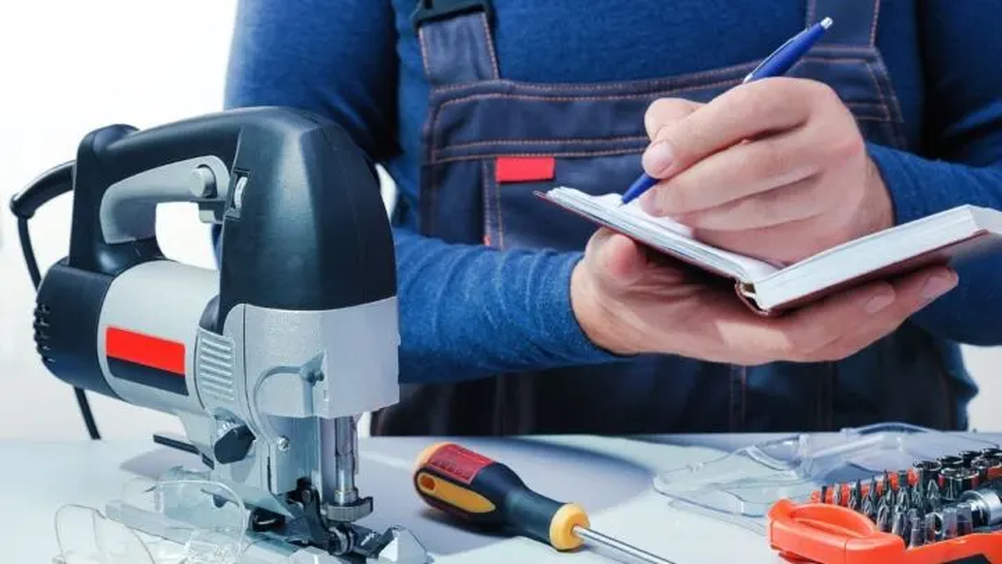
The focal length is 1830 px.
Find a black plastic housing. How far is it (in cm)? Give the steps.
Pixel: (274, 216)
Edges: (77, 169), (391, 238)
Span in pixels = √((391 − 77)² + (238 − 169)²) = 321 px
Actual span ≈ 15.4 cm
Distance from the camera = focal length × actual span ÷ span in pixels = 1830 × 15.4 ÷ 321 = 87.8 cm
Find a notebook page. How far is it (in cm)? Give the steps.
Pixel: (658, 231)
Edges: (553, 190), (773, 273)
Span in pixels = √((773 − 553)² + (273 − 190)²) = 235 px
Actual span ≈ 11.7 cm
Distance from the camera = focal length × actual span ÷ span in pixels = 1830 × 11.7 ÷ 235 = 91.1 cm
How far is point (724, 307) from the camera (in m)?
0.986
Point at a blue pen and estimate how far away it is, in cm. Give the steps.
Pixel: (761, 71)
Edges: (622, 202), (828, 18)
Span in pixels = √((828 − 622)² + (202 − 18)²) = 276 px
Actual span ≈ 13.7 cm
Distance from the camera = focal length × actual span ÷ span in pixels = 1830 × 13.7 ÷ 276 = 90.8 cm
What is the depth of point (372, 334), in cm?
87.0
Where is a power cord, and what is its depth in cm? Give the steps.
Pixel: (27, 212)
Edges: (35, 178), (91, 437)
Span in pixels = √((91 − 35)² + (437 − 178)²) = 265 px
Actual span ≈ 15.5 cm
Distance from the camera = focal length × actual span ÷ span in pixels = 1830 × 15.5 ÷ 265 = 107.0 cm
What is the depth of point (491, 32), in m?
1.175
